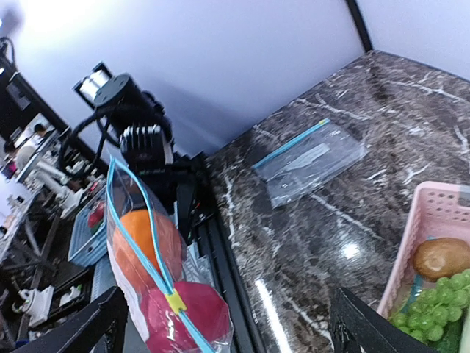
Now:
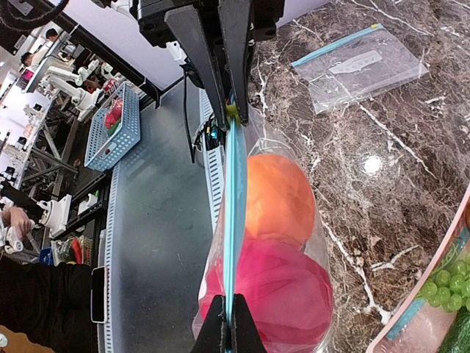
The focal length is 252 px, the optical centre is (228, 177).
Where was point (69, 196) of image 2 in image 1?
[52, 288]
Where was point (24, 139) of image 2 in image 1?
[5, 229]
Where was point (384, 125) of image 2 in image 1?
[333, 206]
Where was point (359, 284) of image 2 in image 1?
[326, 345]
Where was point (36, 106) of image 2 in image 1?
[18, 198]
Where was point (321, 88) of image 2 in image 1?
[278, 185]
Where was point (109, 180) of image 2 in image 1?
[91, 275]
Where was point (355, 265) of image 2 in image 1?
[320, 329]
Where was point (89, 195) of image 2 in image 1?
[72, 288]
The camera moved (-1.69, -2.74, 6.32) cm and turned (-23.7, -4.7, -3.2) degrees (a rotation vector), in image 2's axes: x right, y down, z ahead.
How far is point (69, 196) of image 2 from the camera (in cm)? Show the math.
Same point in image 1: (52, 288)
Lens distortion: too large to triangulate
Depth by eye ≈ 84.7 cm
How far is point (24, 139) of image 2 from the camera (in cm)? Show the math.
Same point in image 1: (5, 229)
Lens distortion: too large to triangulate
Depth by eye ≈ 269.9 cm
